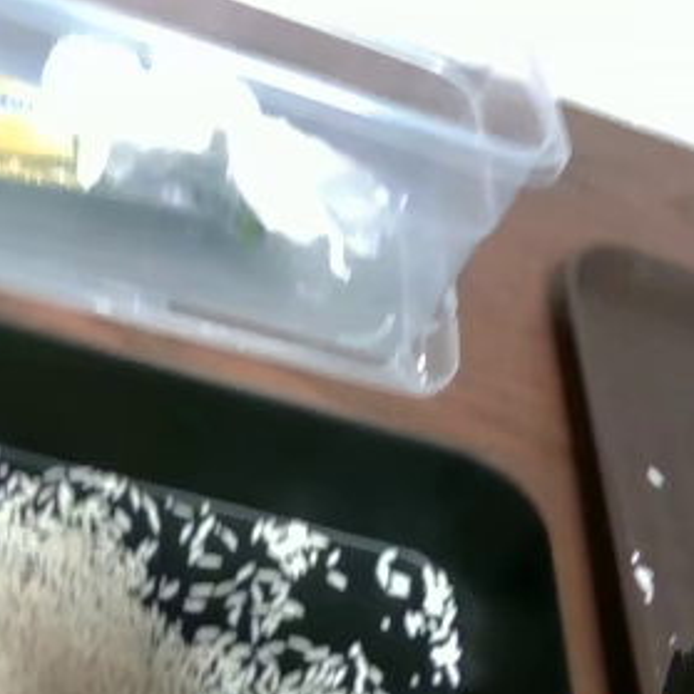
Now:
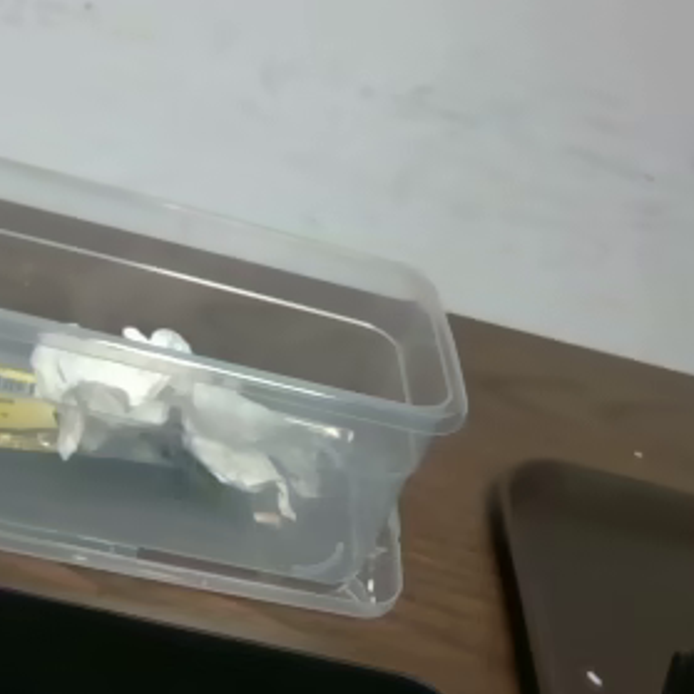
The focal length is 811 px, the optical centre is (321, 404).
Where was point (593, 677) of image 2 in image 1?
[654, 475]
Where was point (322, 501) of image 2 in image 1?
[377, 263]
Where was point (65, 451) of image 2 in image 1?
[86, 181]
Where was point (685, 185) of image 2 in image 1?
out of view
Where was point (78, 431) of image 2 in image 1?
[103, 154]
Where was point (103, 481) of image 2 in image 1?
[128, 226]
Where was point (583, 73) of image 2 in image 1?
out of view
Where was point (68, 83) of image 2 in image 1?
out of view
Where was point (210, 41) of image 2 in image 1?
out of view
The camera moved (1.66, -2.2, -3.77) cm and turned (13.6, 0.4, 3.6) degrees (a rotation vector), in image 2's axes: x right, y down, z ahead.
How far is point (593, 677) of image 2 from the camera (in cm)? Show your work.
Same point in image 1: (654, 475)
Lens distortion: small
With the camera's turn undone = (654, 475) rotated by (-13.6, -0.4, -3.6) degrees = (673, 654)
Shift in x = 673 − 593 = 80 px
Pixels from centre = 673 − 321 = 352 px
Depth = (focal length × move right − pixels from centre × move ahead) / shift = (811 × 1.66 − 352 × (-3.77)) / 80 = (1346.26 − (-1327.04)) / 80 = 2673.3 / 80 = 33.4 cm
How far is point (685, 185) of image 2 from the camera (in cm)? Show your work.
Same point in image 1: out of view, so can't triangulate
Depth ≈ 58.2 cm
